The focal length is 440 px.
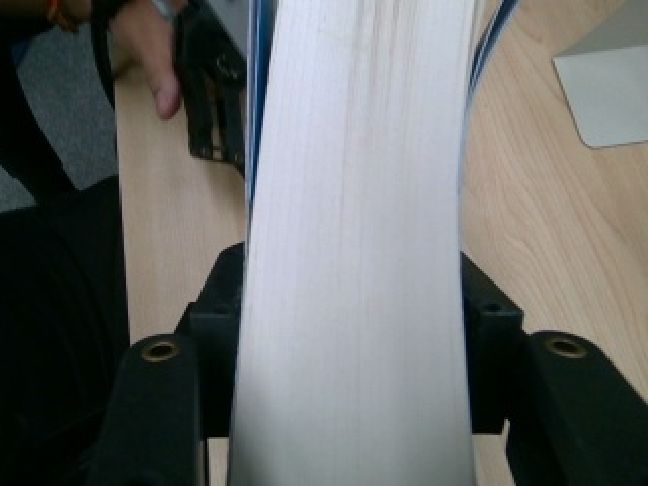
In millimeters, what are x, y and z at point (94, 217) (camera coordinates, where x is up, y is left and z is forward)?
(21, 189, 353)

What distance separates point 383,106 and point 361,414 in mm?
52

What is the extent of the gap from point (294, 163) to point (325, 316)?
0.087 feet

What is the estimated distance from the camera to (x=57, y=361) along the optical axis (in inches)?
11.90

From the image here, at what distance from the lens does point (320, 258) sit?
0.238 feet

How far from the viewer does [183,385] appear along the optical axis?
0.06 m

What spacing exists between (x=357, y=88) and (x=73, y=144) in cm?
113.0

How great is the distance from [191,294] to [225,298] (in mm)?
233

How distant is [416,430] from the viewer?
0.07 m

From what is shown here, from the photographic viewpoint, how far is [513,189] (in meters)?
0.33

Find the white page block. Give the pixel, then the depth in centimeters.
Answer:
(359, 244), 7.3 centimeters

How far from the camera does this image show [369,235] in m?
0.07

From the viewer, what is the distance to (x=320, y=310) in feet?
0.23

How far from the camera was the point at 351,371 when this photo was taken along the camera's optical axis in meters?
0.07

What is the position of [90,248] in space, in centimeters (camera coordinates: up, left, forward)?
(-0.4, 18.9, 34.5)

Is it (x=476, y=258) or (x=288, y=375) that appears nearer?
(x=288, y=375)
